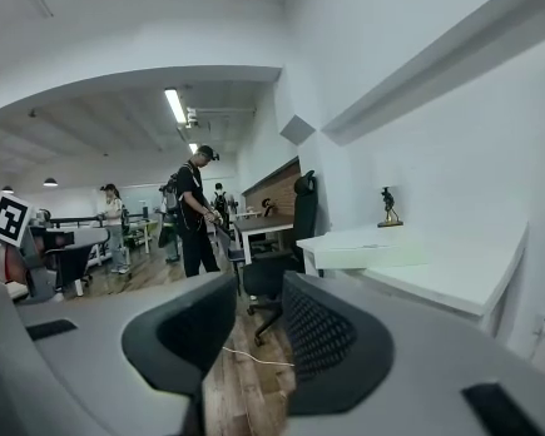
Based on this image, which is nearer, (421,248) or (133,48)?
(421,248)

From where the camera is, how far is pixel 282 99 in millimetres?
1464

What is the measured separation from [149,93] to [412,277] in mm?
4298

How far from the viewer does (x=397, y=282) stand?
1.314 feet

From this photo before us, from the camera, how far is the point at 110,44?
2.888ft

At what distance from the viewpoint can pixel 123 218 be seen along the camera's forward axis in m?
2.82

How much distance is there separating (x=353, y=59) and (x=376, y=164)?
0.64 m

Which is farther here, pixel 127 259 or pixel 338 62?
pixel 127 259

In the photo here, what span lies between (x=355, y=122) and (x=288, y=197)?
161.9 centimetres

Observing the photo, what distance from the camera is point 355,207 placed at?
1.37 m

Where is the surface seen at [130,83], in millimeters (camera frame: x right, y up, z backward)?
(-1266, 1138, -1137)

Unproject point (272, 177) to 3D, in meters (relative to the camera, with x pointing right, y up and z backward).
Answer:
(0.002, 0.701, -3.210)

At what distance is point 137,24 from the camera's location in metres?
0.91

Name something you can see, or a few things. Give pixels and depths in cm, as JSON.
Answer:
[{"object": "folder", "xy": [405, 257], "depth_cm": 45.5}]

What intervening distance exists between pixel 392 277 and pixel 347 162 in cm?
111.3

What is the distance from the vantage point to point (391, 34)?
0.53 m

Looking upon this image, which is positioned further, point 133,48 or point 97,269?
point 97,269

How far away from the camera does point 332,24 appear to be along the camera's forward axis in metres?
0.82
